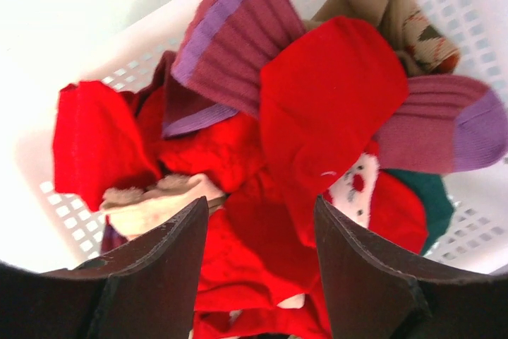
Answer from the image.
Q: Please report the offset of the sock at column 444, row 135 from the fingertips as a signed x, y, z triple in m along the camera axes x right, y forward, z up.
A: [0.137, 0.076, 0.042]
